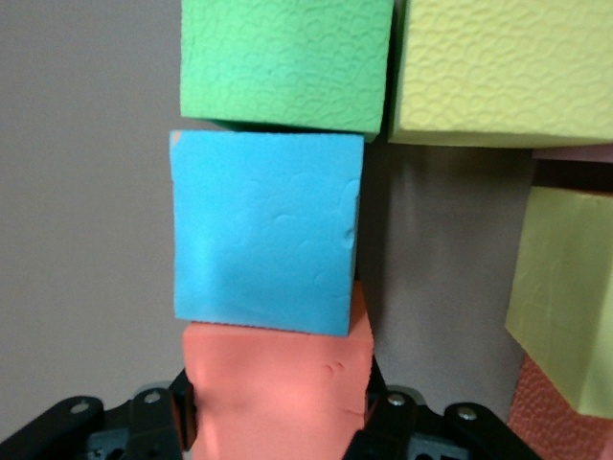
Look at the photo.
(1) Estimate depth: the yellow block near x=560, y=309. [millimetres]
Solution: It's about 122 mm away.
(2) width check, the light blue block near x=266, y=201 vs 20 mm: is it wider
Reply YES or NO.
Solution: YES.
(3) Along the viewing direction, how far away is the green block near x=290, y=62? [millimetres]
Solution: Its depth is about 102 mm.
